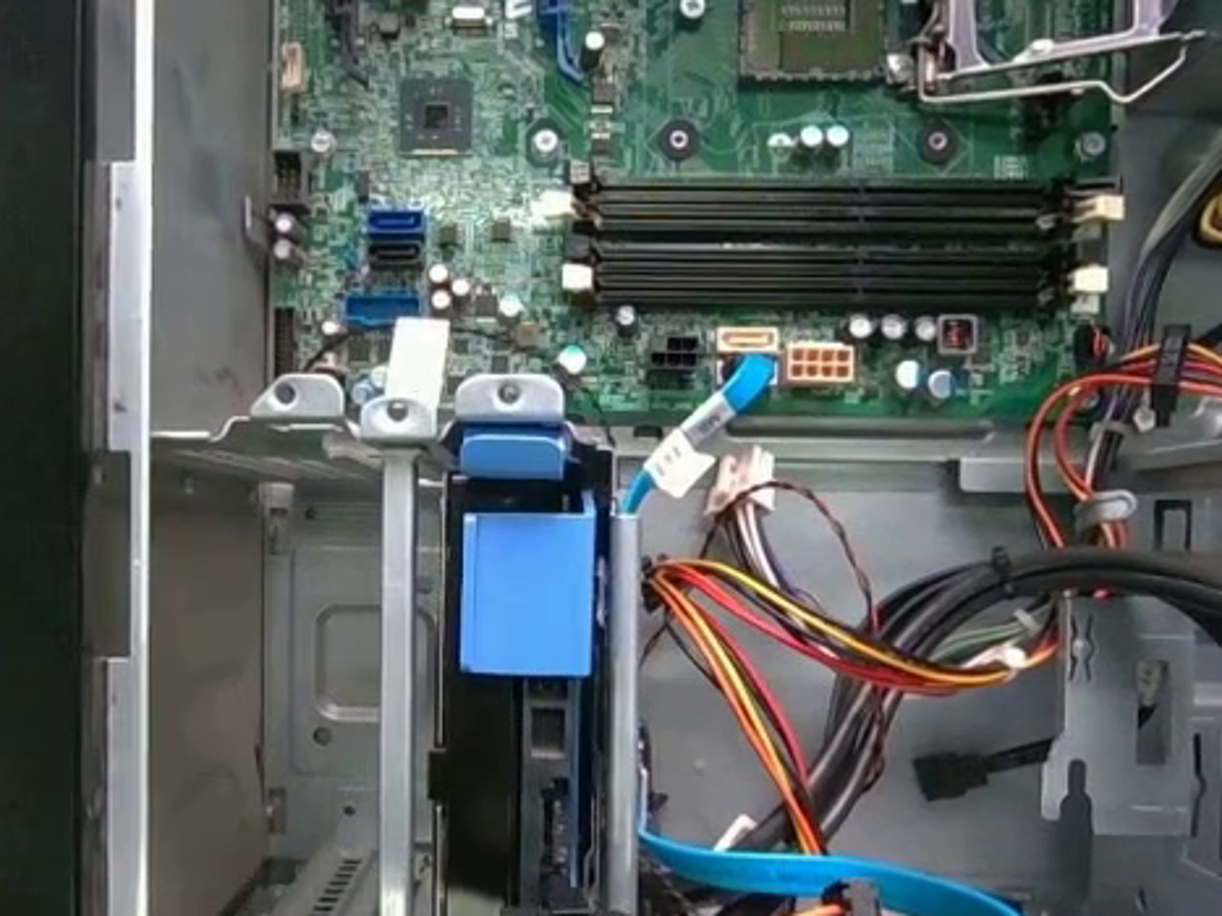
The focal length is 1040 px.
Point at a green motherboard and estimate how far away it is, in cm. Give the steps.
Location: (456, 103)
Edges: (276, 167), (1108, 167)
Span in the image = 1108 - 276 = 832 px
Actual span ≈ 24.0 cm
Depth = focal length * actual span / span in the image = 1040 * 24.0 / 832 = 30.0 cm
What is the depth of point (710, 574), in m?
0.259
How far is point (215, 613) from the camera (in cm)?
27.1
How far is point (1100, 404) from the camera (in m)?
0.292
